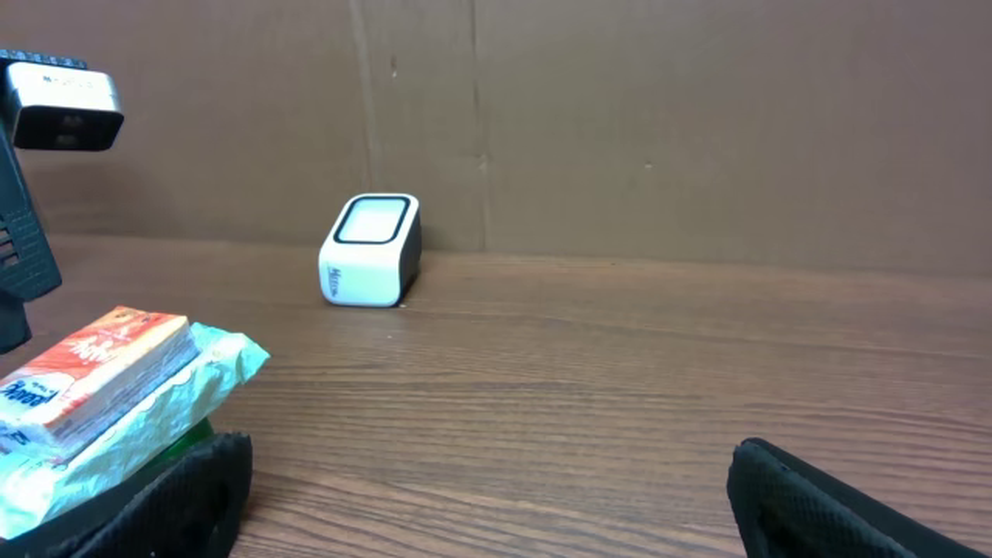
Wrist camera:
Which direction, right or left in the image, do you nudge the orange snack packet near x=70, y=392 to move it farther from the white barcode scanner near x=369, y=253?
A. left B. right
A

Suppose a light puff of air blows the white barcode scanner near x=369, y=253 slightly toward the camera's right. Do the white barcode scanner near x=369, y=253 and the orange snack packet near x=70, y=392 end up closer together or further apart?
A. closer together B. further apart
B

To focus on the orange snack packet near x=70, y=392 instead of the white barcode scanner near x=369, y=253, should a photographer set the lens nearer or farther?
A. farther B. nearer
B

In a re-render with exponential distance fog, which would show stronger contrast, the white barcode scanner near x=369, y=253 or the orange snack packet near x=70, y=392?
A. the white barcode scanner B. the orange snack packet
B

